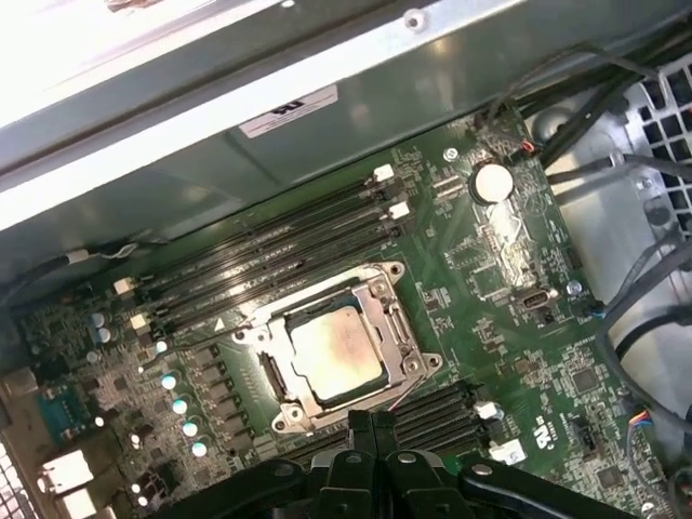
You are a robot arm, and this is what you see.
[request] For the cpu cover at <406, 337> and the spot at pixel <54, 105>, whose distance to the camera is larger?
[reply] the cpu cover at <406, 337>
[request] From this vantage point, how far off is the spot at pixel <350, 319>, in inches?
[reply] 9.1 in
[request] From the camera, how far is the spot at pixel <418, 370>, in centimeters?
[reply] 23.5 cm
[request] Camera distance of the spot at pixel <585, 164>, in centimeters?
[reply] 24.9 cm
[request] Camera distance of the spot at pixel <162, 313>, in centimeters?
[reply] 23.4 cm
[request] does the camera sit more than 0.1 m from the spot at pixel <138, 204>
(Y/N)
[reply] Y
